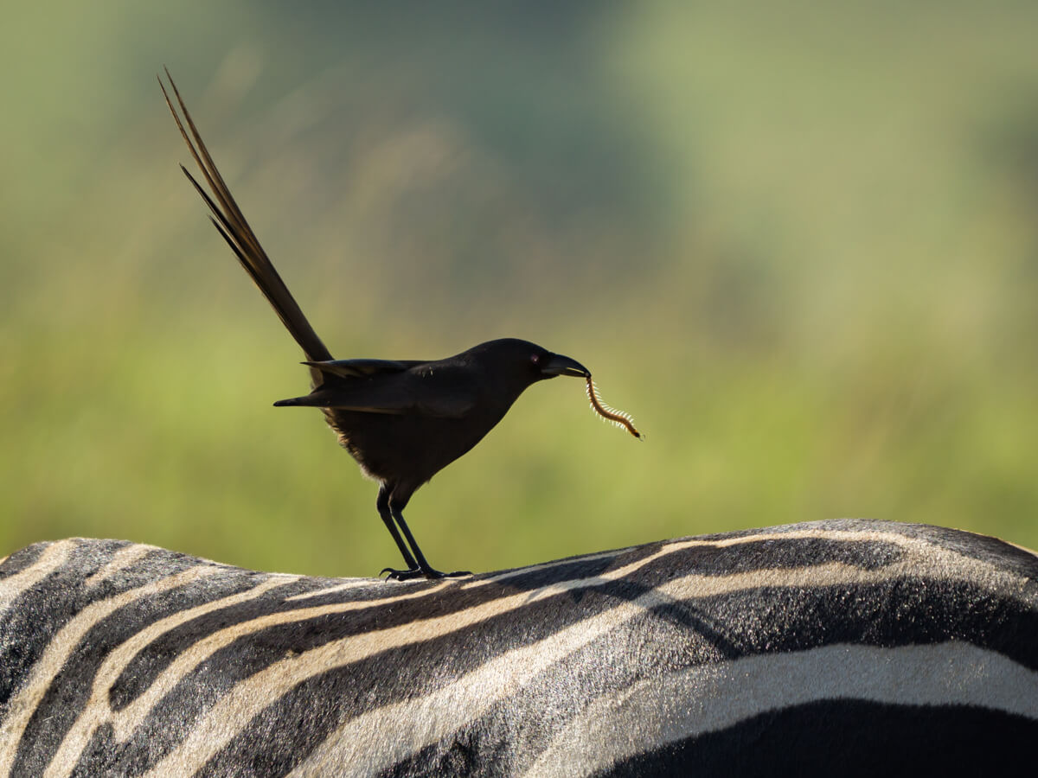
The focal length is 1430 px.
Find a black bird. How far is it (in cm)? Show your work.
Pixel: (387, 390)
Endpoints: (159, 79), (462, 572)
Size in the image = sqrt((462 - 159)^2 + (572 - 79)^2) = 579 px
Real size: about 38.0 cm
Depth = focal length * real size / size in the image = 1430 * 38.0 / 579 = 93.9 cm
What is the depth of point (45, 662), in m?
0.928
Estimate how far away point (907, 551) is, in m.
0.710
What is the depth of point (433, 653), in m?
0.767
